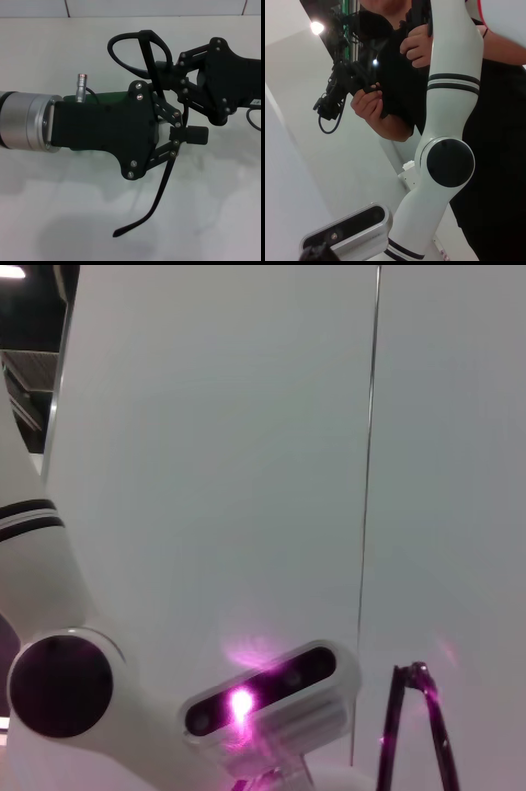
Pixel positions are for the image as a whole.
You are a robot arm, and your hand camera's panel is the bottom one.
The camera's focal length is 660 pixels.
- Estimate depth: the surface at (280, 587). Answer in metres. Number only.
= 0.765
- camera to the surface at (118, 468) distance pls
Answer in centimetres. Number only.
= 81.9
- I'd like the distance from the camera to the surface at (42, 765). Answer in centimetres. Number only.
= 74.9
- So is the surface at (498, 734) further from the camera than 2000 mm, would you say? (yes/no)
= No
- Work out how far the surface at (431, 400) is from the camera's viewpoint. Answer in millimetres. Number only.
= 790
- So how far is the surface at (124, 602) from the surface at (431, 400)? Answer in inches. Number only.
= 17.1
